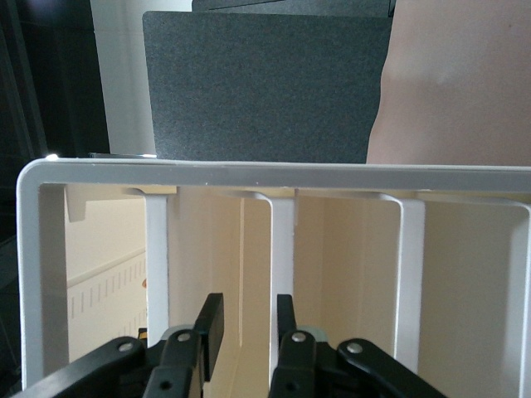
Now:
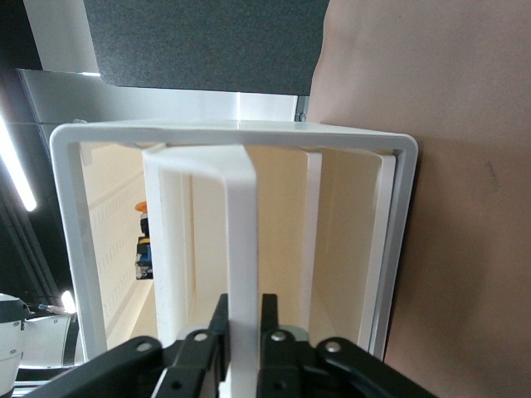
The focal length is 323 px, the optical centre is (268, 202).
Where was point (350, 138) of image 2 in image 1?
[477, 177]
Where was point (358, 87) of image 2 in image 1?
[442, 132]
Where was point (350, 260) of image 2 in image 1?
[461, 380]
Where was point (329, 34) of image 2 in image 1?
[390, 86]
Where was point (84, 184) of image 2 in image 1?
[64, 247]
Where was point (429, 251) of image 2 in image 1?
out of view
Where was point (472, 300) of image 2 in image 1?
out of view
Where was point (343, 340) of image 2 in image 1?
on the gripper
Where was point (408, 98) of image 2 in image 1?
out of view
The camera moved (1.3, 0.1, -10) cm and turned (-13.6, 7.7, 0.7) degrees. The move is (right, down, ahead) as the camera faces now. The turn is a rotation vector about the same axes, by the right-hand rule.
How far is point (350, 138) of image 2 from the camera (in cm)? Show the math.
In image 1: (477, 177)
Lens distortion: small
Without the rotation = (477, 177) rotated by (13.6, -7.7, -0.7) degrees = (427, 99)
Disparity in x = 427 - 350 = 77 px
Pixels from centre = 427 - 268 = 159 px
Depth = (focal length * move right - pixels from centre * move ahead) / disparity = (323 * 1.3 - 159 * (-10)) / 77 = (419.9 - (-1590)) / 77 = 2009.9 / 77 = 26.1 cm
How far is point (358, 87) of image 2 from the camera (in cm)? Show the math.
In image 1: (442, 132)
Lens distortion: small
Without the rotation = (442, 132) rotated by (13.6, -7.7, -0.7) degrees = (400, 51)
Disparity in x = 400 - 358 = 42 px
Pixels from centre = 400 - 268 = 132 px
Depth = (focal length * move right - pixels from centre * move ahead) / disparity = (323 * 1.3 - 132 * (-10)) / 42 = (419.9 - (-1320)) / 42 = 1739.9 / 42 = 41.4 cm
